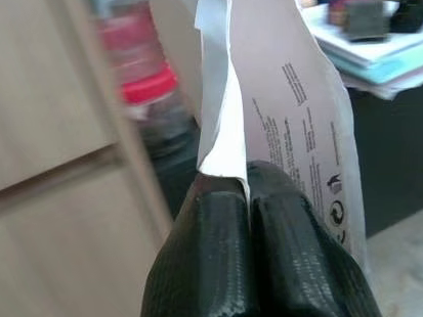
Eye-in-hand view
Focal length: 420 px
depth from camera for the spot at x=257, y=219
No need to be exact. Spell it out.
Seventy millimetres

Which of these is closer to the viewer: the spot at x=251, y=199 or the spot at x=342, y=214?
The spot at x=251, y=199

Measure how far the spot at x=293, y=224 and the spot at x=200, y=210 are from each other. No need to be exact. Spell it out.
Fifteen millimetres

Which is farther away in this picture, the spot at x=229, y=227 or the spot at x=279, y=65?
The spot at x=279, y=65

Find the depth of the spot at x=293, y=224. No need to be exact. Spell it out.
Sixty-six millimetres

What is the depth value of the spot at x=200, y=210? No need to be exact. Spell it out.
Sixty-eight millimetres

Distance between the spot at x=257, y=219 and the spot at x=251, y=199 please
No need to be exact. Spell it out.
Five millimetres

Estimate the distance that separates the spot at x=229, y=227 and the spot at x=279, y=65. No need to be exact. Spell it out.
Seventy-four millimetres

